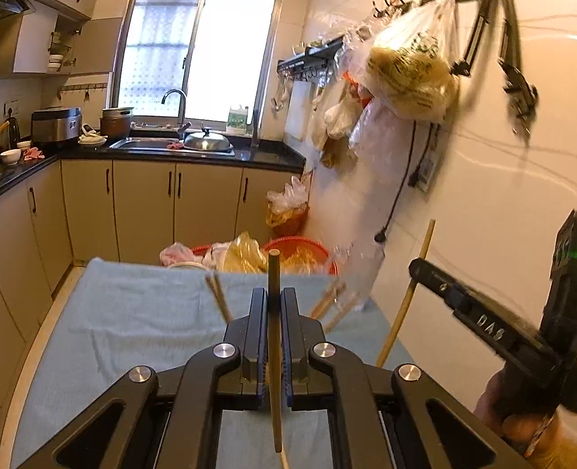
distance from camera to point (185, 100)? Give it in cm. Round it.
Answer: 162 cm
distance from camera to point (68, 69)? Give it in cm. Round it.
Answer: 120 cm
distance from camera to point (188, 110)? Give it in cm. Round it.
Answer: 176 cm
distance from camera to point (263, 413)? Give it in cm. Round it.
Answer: 35 cm
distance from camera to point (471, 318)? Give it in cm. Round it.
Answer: 13 cm
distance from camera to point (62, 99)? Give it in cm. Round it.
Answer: 129 cm
